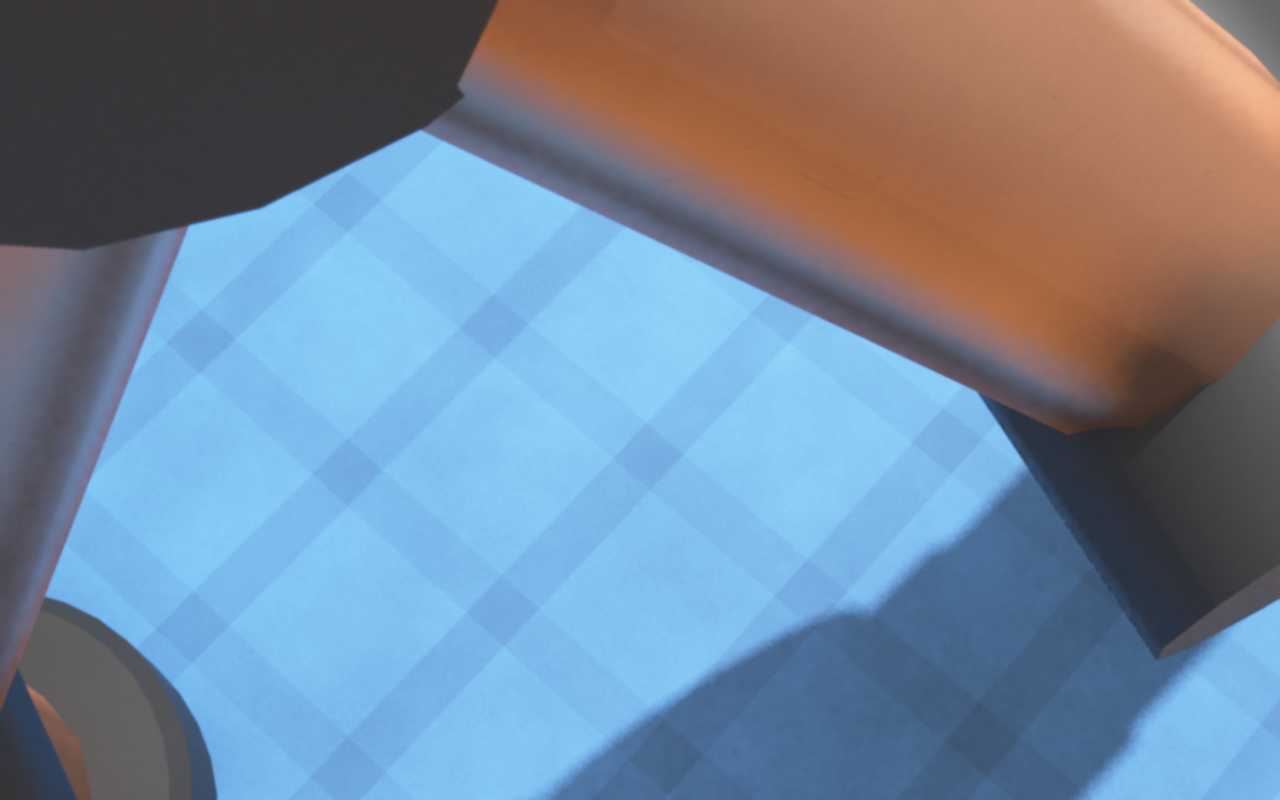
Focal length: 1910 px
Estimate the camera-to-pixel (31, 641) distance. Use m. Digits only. 0.424
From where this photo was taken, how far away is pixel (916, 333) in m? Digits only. 0.231
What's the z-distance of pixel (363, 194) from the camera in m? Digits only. 0.501
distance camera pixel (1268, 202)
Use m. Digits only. 0.239
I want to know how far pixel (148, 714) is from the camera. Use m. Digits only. 0.418
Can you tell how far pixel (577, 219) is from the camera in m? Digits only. 0.499
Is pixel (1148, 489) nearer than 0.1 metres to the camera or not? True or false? false
